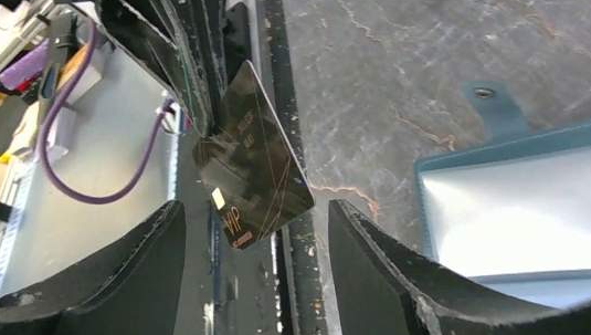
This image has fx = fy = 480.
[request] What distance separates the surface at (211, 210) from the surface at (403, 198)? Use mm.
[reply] approx 180 mm
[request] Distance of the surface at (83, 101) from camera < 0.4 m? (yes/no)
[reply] No
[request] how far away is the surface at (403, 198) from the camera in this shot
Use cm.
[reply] It's roughly 31.8 cm from the lens.
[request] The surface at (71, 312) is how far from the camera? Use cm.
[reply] I'd estimate 6.2 cm.
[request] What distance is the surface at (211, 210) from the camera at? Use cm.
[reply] Approximately 42.2 cm.
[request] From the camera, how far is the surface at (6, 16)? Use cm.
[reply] Roughly 122.9 cm from the viewpoint.
